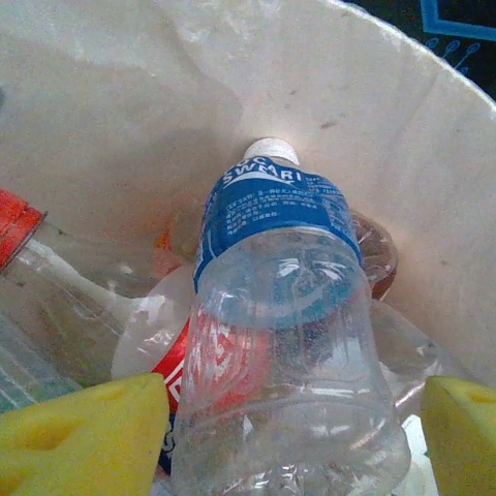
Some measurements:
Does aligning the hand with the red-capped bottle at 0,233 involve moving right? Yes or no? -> no
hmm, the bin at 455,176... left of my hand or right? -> right
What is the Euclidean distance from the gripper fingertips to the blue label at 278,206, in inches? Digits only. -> 2.5
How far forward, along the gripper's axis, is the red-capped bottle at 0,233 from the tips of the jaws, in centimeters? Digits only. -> 5.9
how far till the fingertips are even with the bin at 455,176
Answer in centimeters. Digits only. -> 10.1
